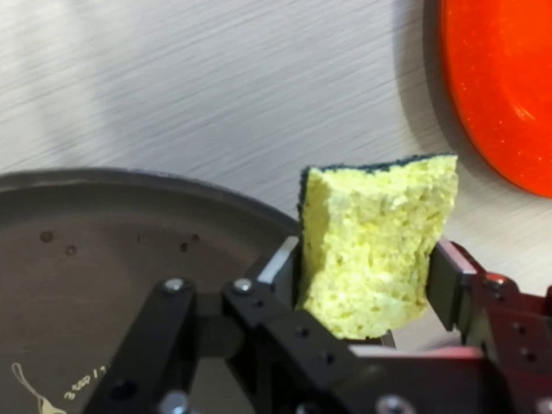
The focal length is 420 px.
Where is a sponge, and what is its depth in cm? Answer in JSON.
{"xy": [374, 207], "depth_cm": 13.4}
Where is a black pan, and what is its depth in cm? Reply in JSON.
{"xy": [46, 248], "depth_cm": 21.0}
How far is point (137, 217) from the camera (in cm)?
21.7
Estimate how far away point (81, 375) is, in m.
0.24
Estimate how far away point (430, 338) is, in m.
0.31
